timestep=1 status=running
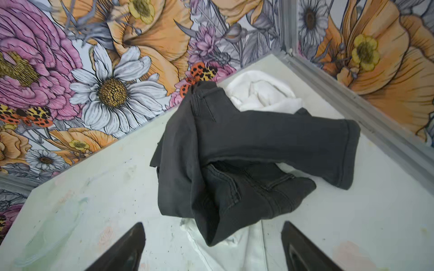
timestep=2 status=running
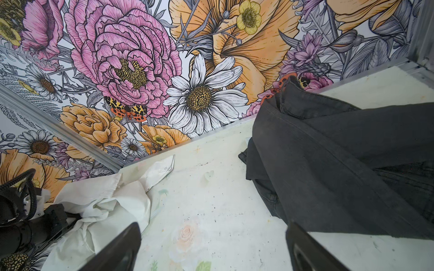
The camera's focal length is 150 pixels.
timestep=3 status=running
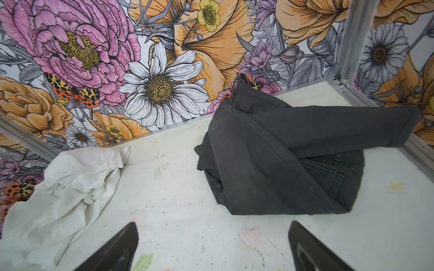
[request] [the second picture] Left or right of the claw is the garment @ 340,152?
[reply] right
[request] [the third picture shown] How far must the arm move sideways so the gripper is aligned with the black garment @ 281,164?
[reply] 5 in right
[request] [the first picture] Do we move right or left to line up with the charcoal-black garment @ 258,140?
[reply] right
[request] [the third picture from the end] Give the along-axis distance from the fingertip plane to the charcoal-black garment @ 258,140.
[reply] 6 in
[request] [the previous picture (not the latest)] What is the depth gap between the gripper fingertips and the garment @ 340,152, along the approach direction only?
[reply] 6 in
